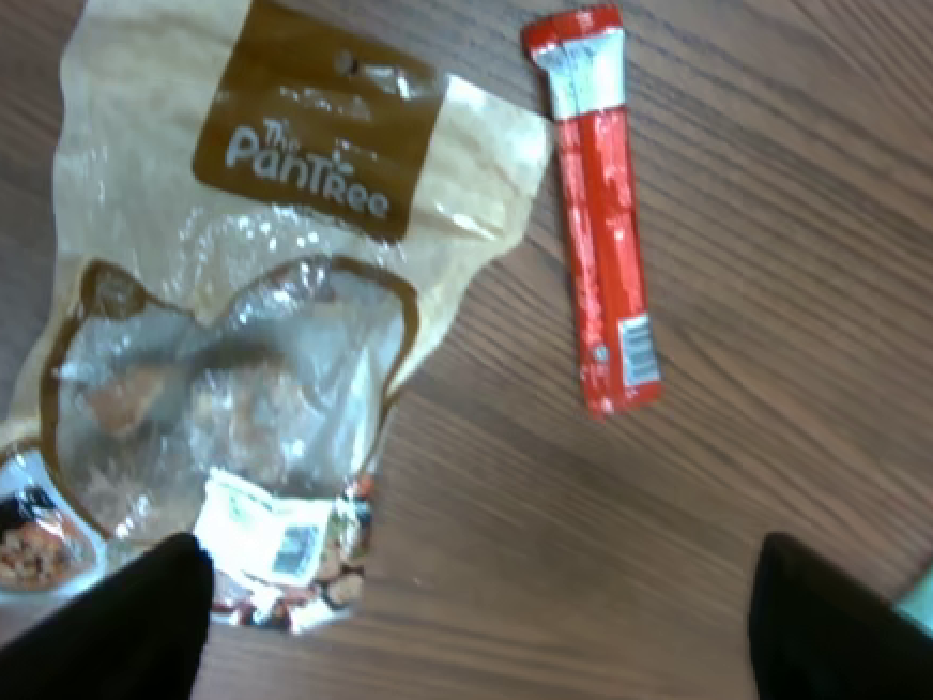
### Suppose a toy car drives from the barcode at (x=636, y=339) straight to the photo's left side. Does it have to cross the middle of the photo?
yes

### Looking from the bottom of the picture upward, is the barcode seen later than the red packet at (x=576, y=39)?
no

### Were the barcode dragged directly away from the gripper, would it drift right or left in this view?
right

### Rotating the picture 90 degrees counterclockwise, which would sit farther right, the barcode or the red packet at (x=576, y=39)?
the barcode

